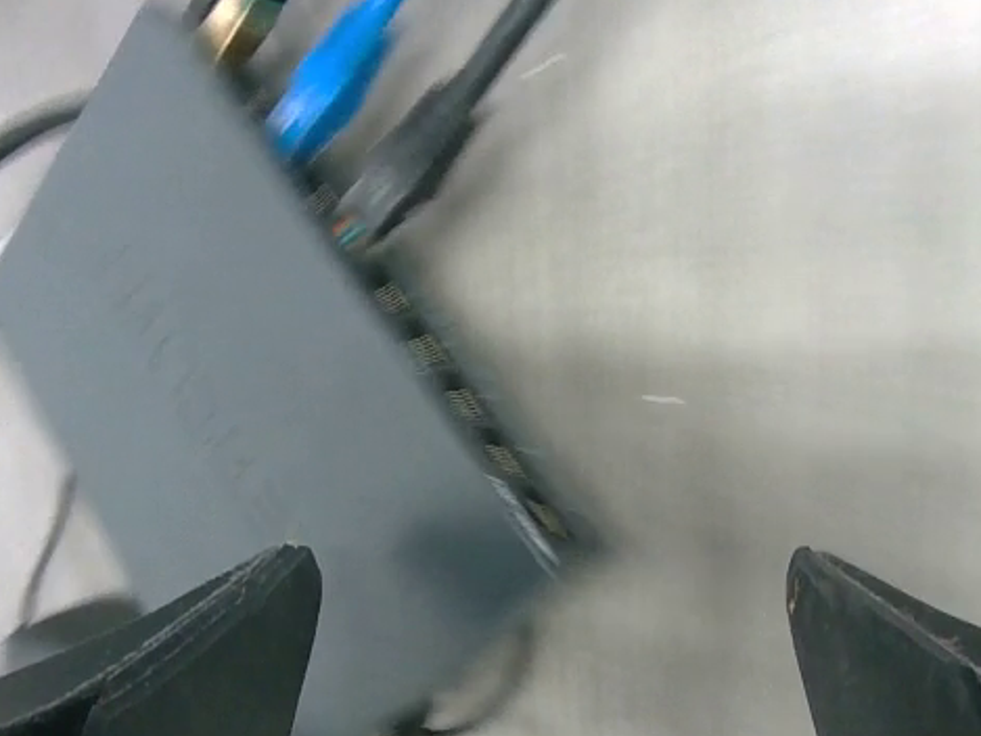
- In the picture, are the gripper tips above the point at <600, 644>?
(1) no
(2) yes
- 2
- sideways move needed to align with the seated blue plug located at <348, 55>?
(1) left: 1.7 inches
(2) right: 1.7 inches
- 1
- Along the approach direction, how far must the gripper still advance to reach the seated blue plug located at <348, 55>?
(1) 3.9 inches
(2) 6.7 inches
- 1
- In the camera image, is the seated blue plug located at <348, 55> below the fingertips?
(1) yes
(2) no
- 2
